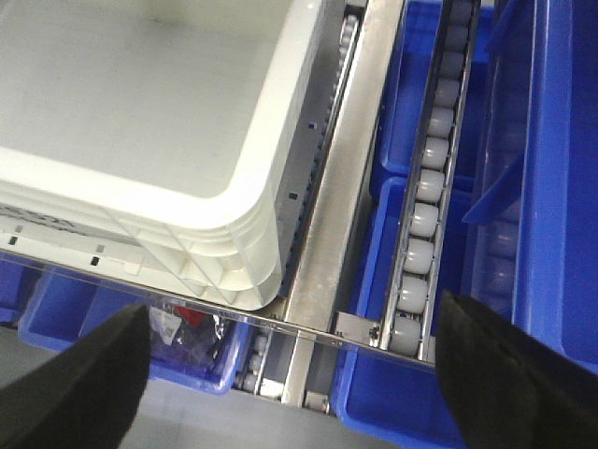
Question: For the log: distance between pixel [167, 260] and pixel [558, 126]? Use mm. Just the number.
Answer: 235

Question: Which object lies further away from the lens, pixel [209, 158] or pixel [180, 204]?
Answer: pixel [209, 158]

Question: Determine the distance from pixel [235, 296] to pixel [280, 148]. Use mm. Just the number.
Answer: 172

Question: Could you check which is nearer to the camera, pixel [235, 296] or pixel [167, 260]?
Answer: pixel [167, 260]

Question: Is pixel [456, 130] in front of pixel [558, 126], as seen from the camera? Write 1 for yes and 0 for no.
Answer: 0

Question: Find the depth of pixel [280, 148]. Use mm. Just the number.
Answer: 214

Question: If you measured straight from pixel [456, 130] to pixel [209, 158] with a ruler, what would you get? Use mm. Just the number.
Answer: 238

